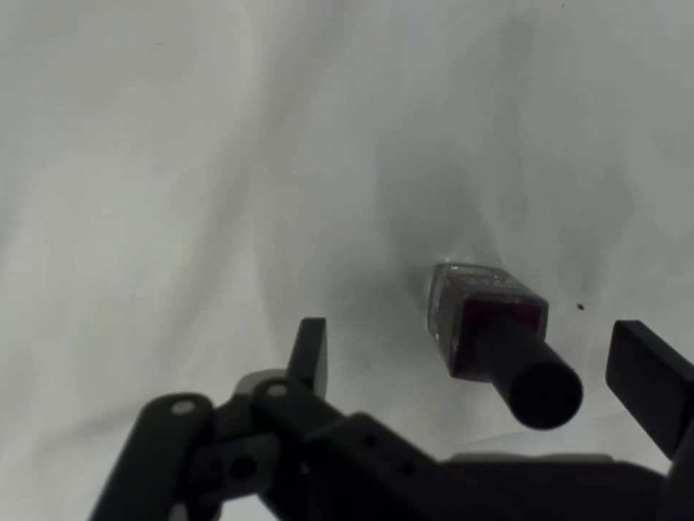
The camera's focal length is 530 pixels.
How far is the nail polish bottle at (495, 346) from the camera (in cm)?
15.2
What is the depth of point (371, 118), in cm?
18.4
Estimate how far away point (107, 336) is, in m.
0.197
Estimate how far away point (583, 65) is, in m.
0.182
